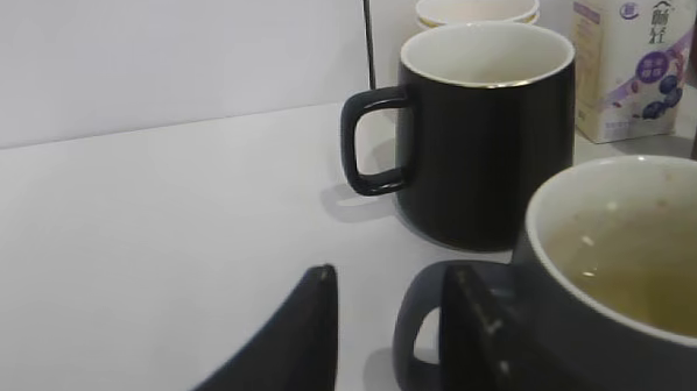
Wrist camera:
| the gray cup lateral offset from jaws (millimeters; count right as positive) | 66 |
| vertical aim offset for the gray cup, gripper frame (millimeters; use signs: + is up) | -17 |
| the gray cup camera distance (millimeters) | 128 |
